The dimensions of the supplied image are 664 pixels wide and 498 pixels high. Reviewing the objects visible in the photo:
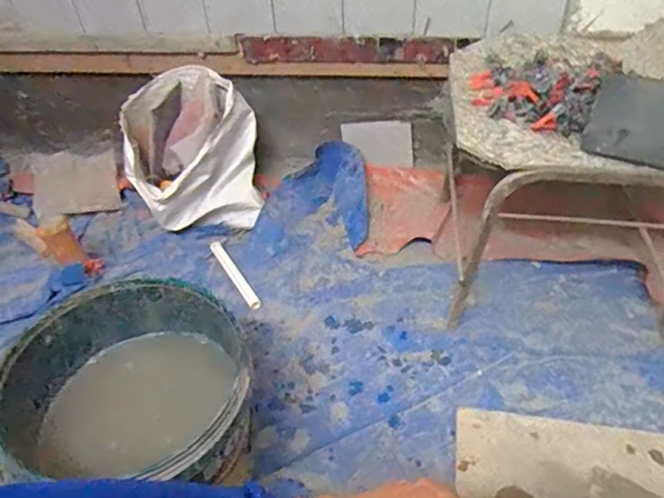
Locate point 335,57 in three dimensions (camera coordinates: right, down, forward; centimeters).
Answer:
(0.8, -44.0, 122.8)

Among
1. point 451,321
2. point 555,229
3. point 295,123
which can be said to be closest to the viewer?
point 451,321

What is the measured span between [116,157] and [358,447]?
1.03 meters

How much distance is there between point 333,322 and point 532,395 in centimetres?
40.0

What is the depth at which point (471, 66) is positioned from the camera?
103.2 centimetres

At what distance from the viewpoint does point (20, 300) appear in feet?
3.72

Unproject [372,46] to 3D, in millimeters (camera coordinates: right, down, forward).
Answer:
(92, -462, 1218)

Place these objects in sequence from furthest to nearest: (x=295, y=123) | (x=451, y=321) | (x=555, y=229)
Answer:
(x=295, y=123), (x=555, y=229), (x=451, y=321)

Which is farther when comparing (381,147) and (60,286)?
(381,147)

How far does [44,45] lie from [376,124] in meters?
0.82

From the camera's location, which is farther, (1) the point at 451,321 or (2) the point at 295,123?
(2) the point at 295,123

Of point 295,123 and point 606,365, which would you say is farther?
point 295,123

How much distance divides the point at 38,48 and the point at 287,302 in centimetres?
84.1

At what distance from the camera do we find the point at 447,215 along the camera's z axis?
51.82 inches

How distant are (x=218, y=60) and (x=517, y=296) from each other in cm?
84.3

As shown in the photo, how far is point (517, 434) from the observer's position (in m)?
0.89

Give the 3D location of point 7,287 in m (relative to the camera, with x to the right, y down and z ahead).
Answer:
(-0.712, 0.084, 1.171)

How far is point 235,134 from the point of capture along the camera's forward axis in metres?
1.21

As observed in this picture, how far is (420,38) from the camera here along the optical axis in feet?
3.94

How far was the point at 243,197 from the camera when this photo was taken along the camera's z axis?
1.33m

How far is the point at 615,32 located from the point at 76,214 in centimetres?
131.0

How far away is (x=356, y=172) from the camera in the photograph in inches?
54.96

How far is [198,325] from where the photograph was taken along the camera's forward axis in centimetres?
82.6
